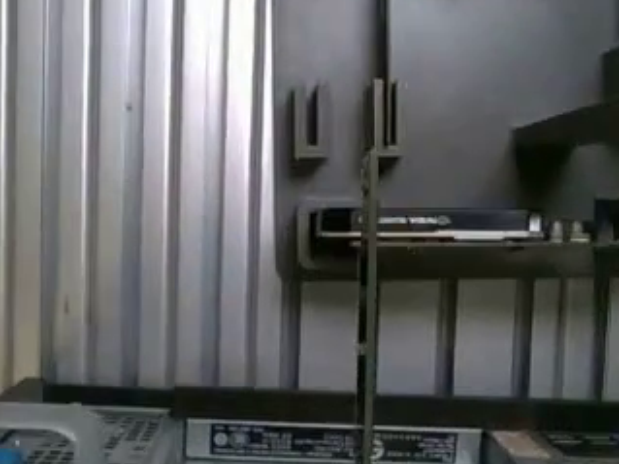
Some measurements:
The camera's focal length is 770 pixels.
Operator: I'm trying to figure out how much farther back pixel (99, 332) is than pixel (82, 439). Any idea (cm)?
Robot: 13
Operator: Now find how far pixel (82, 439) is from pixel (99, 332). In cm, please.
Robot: 14
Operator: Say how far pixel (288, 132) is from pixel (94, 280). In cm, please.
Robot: 12
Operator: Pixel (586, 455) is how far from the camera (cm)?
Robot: 33
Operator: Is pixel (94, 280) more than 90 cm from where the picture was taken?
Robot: nope
